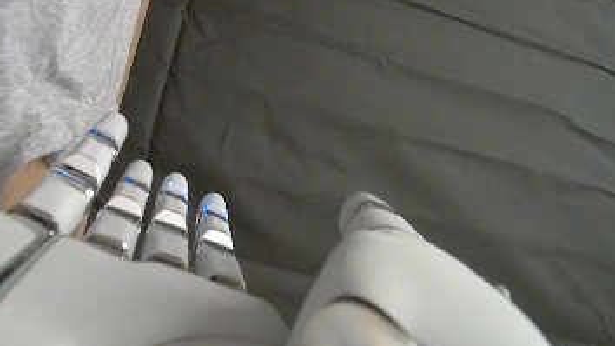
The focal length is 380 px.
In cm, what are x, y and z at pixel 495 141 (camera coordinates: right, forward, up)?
(23.9, 60.7, 4.0)

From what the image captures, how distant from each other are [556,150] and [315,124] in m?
0.34

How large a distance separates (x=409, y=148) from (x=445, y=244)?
0.12m

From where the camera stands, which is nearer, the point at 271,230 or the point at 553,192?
the point at 271,230

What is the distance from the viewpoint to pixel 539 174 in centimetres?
62.4

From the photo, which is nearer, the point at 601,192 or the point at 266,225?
the point at 266,225

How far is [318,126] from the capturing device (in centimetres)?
52.6

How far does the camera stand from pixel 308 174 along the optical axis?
0.52 meters

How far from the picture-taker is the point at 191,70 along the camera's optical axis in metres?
0.48

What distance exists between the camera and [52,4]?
170mm

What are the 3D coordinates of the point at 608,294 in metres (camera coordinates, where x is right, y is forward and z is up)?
(0.380, 0.643, -0.148)

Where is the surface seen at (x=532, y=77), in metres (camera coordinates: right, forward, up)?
(0.294, 0.635, 0.123)

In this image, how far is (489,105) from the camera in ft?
2.00

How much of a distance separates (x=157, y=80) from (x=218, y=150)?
0.375 feet

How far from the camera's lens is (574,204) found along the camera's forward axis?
25.10 inches

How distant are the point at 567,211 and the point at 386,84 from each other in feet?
0.95

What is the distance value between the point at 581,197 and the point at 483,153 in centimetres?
14.5

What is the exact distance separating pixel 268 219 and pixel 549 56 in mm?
453

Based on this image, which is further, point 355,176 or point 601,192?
point 601,192

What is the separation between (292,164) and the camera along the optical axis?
20.08 inches

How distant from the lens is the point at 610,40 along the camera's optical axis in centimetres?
68.1
